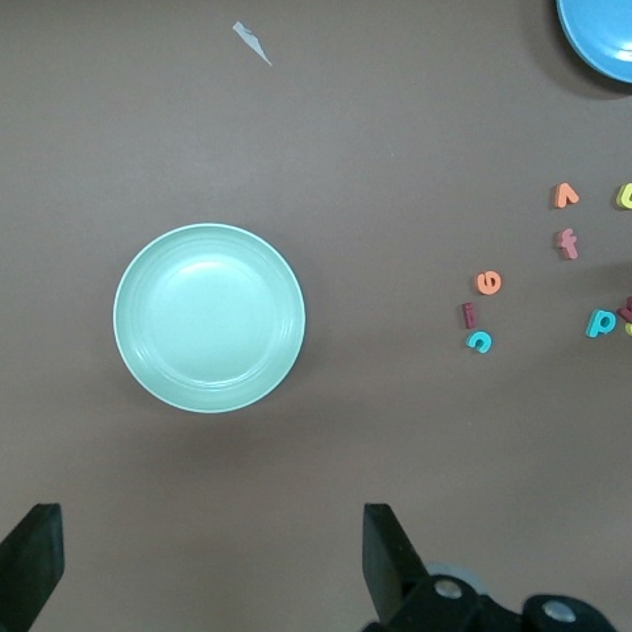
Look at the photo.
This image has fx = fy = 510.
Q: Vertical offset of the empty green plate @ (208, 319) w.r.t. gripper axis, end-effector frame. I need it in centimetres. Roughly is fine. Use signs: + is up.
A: 3
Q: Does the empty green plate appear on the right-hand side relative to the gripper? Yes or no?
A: No
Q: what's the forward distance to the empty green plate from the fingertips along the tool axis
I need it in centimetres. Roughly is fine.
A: 39
